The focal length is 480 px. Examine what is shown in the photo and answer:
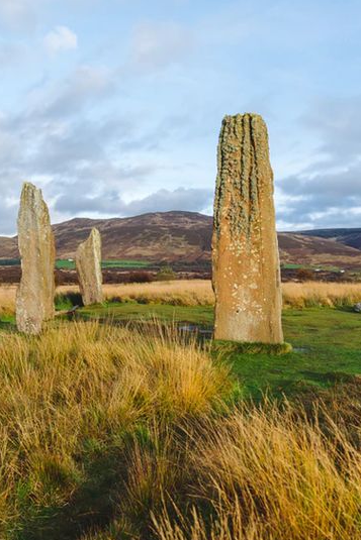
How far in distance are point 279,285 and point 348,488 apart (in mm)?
6081

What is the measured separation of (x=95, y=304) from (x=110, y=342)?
11.4m

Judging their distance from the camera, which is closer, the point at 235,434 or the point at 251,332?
the point at 235,434

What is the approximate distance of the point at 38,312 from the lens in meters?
11.9

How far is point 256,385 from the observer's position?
6274mm

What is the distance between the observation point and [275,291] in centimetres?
850

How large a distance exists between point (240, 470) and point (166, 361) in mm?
3063

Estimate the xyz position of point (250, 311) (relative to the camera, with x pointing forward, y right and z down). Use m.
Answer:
(8.58, 1.24, 0.74)

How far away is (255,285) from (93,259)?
1083 cm

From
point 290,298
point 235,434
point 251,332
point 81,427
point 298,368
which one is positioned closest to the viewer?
point 235,434

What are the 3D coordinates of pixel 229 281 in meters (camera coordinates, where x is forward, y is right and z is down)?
(8.62, 0.87, 0.20)

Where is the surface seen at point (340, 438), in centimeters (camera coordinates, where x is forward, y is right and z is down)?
(339, 112, 119)

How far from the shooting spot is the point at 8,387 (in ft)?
17.5

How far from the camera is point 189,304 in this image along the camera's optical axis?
18606mm

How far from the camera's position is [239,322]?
8.62 meters

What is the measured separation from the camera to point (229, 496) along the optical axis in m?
2.97

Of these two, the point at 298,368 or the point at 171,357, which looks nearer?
the point at 171,357

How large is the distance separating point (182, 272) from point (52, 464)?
61.9 meters

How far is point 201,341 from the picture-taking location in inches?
350

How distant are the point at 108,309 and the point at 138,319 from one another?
13.3ft

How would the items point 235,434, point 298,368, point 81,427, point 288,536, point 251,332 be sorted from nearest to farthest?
point 288,536
point 235,434
point 81,427
point 298,368
point 251,332

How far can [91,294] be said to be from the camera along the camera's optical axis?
18511 millimetres

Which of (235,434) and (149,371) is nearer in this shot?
(235,434)
